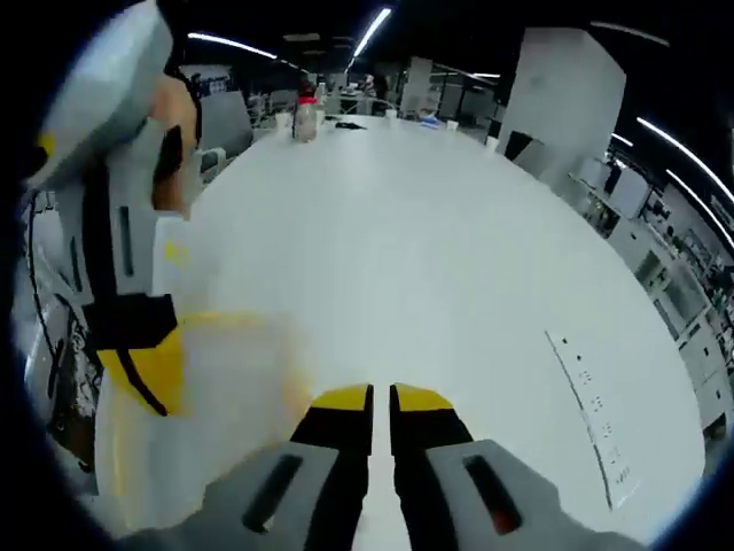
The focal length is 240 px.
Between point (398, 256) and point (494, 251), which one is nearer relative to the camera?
point (398, 256)

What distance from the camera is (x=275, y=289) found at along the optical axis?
0.857ft

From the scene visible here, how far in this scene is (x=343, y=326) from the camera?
241 mm

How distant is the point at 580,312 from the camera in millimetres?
301

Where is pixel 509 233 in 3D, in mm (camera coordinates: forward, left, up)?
(436, -262, 93)

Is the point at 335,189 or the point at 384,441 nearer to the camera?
the point at 384,441

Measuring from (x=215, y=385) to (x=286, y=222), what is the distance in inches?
10.50

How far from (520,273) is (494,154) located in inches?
41.98

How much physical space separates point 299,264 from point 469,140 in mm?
1417

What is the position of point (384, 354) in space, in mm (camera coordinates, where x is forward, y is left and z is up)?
(225, -4, -72)

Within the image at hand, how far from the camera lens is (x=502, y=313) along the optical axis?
0.917 ft

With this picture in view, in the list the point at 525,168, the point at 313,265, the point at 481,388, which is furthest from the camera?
the point at 525,168

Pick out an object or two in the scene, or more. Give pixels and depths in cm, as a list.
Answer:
- blurred yellowish box (229, 379): 17.7 cm
- bare white table (459, 264): 33.7 cm

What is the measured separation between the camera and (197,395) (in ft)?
0.513

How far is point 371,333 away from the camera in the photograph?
0.239 m

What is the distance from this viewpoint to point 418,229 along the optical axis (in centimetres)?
38.7

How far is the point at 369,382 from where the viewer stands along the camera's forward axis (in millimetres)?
202

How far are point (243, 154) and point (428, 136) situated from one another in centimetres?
88.5
